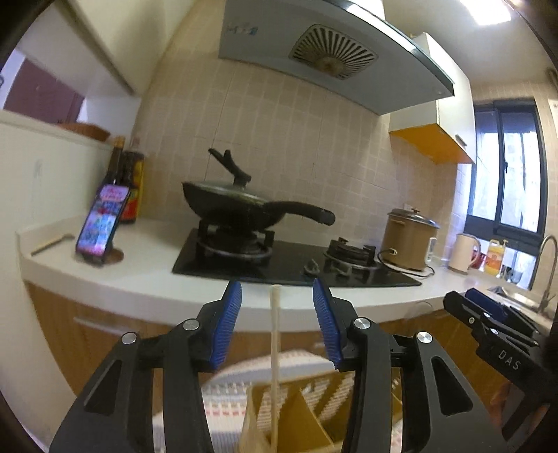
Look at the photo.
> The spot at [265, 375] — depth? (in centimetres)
Approximately 29.3cm.
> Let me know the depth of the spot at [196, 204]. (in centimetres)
Approximately 50.1cm.
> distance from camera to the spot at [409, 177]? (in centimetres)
Somewhere near 110.8cm.
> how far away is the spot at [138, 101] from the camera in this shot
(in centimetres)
Maybe 61.2cm.
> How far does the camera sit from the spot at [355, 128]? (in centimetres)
Somewhere near 94.2cm.
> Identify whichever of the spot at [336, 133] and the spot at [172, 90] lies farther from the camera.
Probably the spot at [336, 133].
